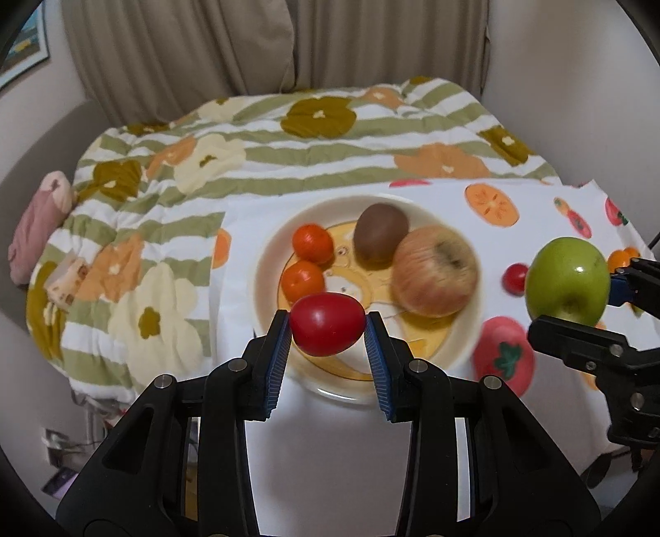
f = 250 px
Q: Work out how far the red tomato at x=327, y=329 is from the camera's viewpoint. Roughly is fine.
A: 10 centimeters
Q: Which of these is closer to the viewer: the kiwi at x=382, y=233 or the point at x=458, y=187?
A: the kiwi at x=382, y=233
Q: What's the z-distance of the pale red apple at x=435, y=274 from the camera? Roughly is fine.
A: 16 centimeters
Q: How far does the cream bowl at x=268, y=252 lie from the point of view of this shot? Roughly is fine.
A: 22 centimeters
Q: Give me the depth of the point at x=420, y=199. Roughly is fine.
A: 30 centimeters
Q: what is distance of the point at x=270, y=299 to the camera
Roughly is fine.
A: 21 centimeters
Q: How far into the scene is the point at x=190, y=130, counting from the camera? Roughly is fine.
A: 90 centimeters
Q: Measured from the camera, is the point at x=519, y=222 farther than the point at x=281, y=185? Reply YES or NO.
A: NO
